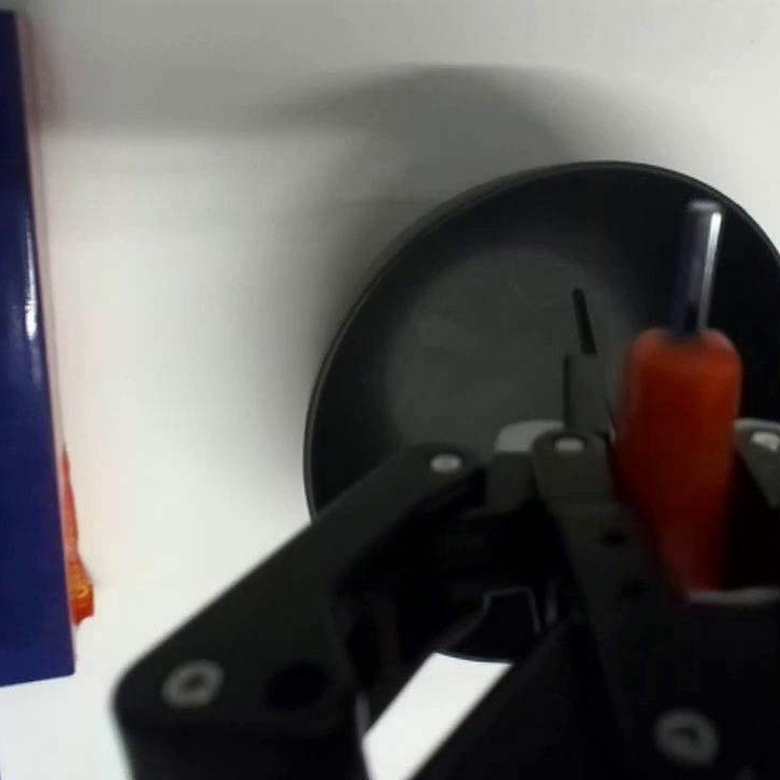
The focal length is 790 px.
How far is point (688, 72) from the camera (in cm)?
27.9
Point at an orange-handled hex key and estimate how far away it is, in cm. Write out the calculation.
Pixel: (680, 382)
Opposite edges: (623, 387), (738, 399)
Size in the image = √((738 - 623)² + (399 - 387)²) = 116 px
Real size ≈ 1.8 cm
Depth = focal length × real size / size in the image = 790 × 1.8 / 116 = 12.3 cm
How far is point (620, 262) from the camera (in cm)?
28.4
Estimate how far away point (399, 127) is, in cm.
24.9
